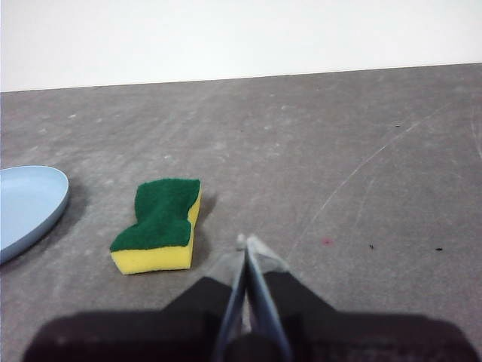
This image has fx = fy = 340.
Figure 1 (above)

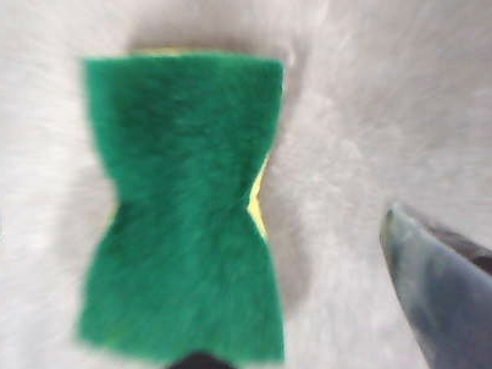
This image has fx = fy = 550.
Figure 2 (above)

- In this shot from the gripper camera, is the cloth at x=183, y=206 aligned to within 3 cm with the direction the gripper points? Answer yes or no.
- Yes
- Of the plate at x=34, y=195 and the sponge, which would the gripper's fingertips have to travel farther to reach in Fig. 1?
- The plate
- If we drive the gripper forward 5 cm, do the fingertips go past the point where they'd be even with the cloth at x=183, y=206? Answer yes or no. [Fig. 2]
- Yes
